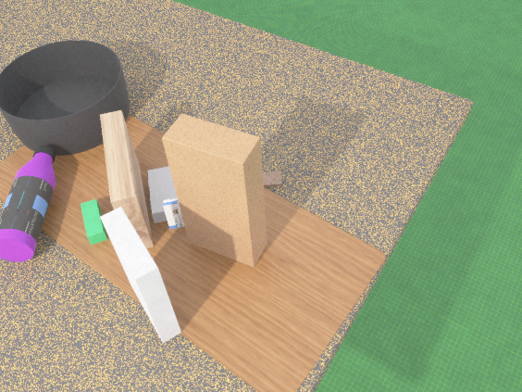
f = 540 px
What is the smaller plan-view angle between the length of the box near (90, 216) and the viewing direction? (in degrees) 18°
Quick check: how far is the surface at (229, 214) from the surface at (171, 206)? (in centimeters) 11.1 cm
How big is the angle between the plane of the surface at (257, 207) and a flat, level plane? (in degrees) 90°
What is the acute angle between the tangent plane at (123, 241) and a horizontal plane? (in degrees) 0°
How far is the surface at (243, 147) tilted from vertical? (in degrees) 90°
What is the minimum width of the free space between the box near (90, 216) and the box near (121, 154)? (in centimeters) 2.9 cm
